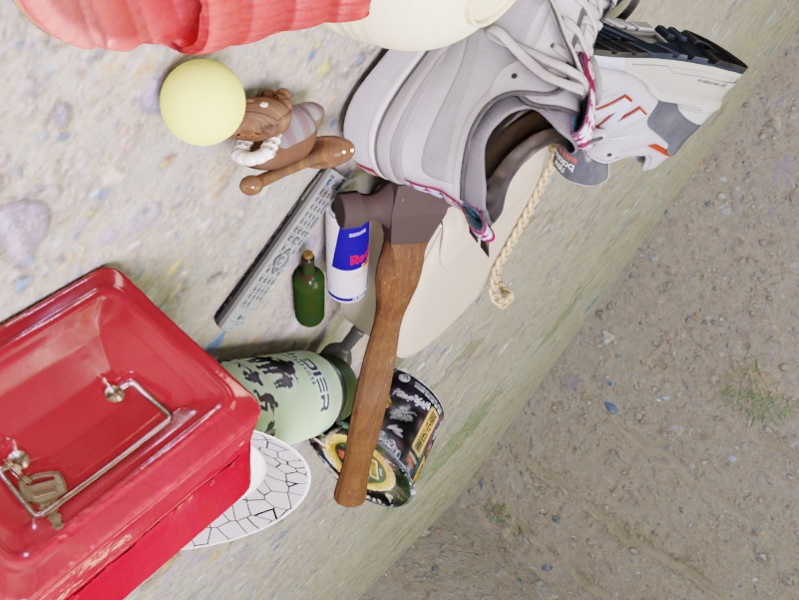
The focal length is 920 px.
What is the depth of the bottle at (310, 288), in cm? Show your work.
Edges: (308, 249), (307, 327)
Actual span across the view ≈ 6.0 cm
Span in pixels = √((308 - 307)² + (327 - 249)²) = 78 px
Distance from the camera = focal length · actual span / span in pixels = 920 · 6.0 / 78 = 70.8 cm
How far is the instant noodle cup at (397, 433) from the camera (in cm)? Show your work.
Edges: (332, 471), (431, 390)
Actual span across the view ≈ 14.7 cm
Span in pixels = √((431 - 332)² + (471 - 390)²) = 128 px
Distance from the camera = focal length · actual span / span in pixels = 920 · 14.7 / 128 = 105.7 cm
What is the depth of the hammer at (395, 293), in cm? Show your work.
Edges: (422, 191), (335, 500)
Actual span across the view ≈ 24.9 cm
Span in pixels = √((422 - 335)² + (500 - 191)²) = 321 px
Distance from the camera = focal length · actual span / span in pixels = 920 · 24.9 / 321 = 71.4 cm
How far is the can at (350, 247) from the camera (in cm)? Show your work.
Edges: (332, 203), (332, 299)
Actual span across the view ≈ 7.2 cm
Span in pixels = 299 - 203 = 96 px
Distance from the camera = focal length · actual span / span in pixels = 920 · 7.2 / 96 = 69.0 cm
